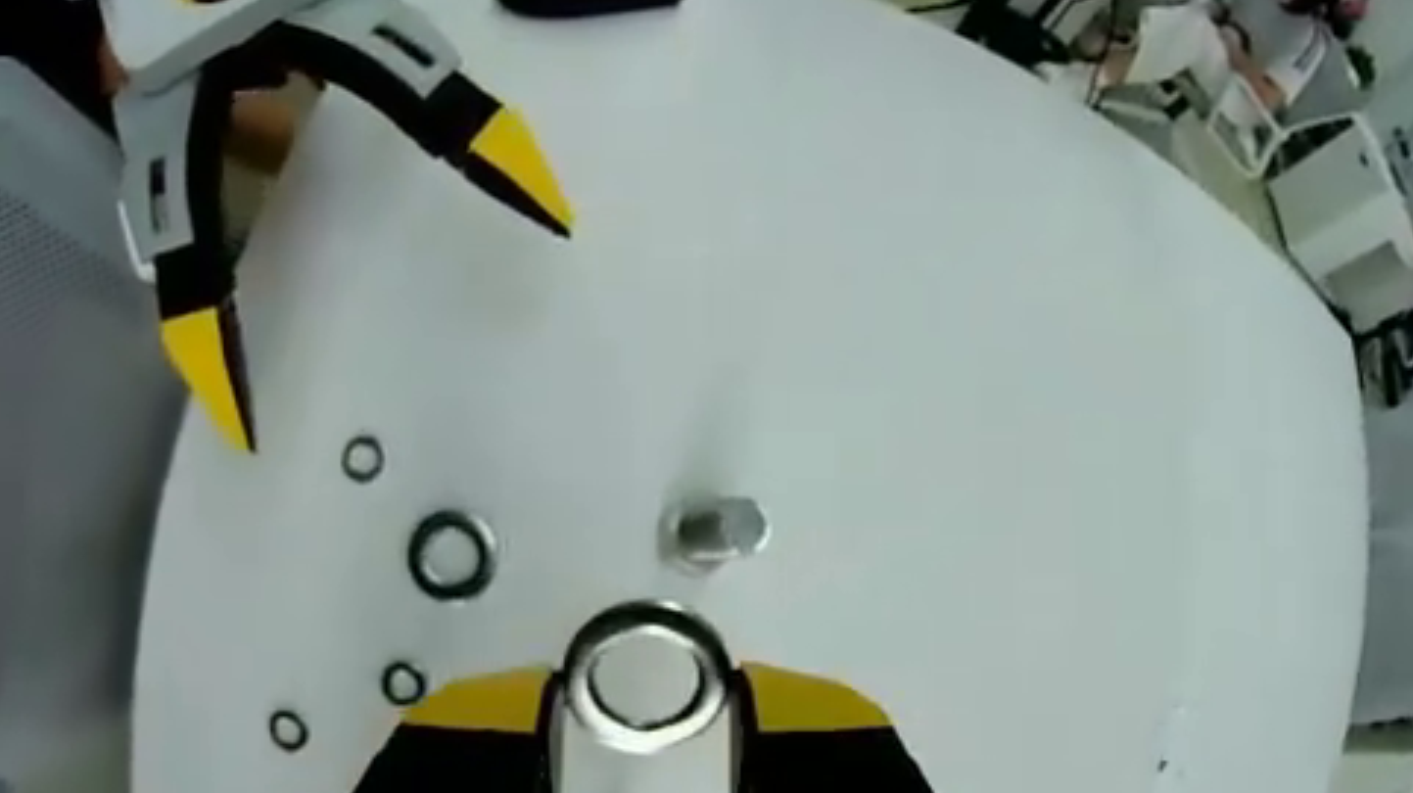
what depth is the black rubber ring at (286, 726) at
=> 204 mm
